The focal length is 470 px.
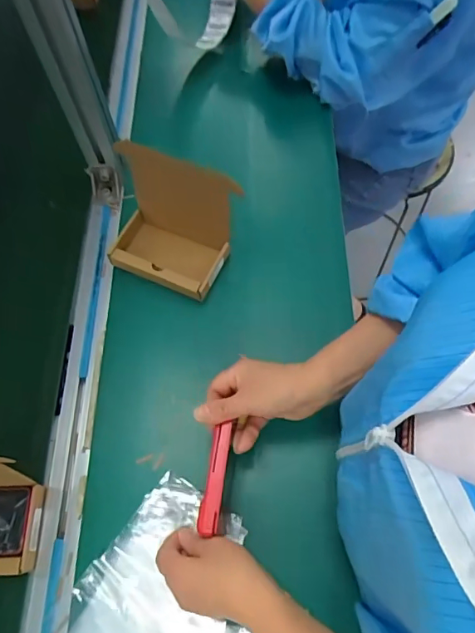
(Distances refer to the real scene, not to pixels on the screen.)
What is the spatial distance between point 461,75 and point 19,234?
77.9cm

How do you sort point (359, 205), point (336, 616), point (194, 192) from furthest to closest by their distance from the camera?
point (359, 205) → point (194, 192) → point (336, 616)

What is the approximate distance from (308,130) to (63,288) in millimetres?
501

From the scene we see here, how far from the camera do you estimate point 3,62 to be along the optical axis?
50.3cm

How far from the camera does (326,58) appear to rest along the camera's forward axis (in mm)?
686

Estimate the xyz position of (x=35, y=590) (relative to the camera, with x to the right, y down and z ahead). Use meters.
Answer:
(-0.199, 0.269, 0.456)

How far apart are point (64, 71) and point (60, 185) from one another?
0.172 meters

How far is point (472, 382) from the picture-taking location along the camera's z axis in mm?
194

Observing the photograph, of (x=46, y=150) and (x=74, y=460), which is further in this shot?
(x=46, y=150)

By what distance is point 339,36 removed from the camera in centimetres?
69.3

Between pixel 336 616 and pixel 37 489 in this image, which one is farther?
pixel 37 489

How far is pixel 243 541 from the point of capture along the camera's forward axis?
18.22 inches

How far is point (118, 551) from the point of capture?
1.504 ft

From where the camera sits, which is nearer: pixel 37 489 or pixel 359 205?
pixel 37 489

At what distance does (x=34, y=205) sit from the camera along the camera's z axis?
672mm

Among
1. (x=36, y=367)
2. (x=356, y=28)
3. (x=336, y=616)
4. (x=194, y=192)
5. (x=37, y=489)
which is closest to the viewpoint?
(x=336, y=616)

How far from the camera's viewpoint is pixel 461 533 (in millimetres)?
159

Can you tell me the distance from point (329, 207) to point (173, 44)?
1.502 feet

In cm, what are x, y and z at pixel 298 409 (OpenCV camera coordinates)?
(5.6, 8.6, 42.9)

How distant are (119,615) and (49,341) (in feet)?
1.622

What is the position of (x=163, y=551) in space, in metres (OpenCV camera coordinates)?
(-0.069, 0.216, 0.427)

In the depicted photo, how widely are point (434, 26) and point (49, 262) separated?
2.144 feet

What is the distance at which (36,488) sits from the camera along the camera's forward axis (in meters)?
0.481
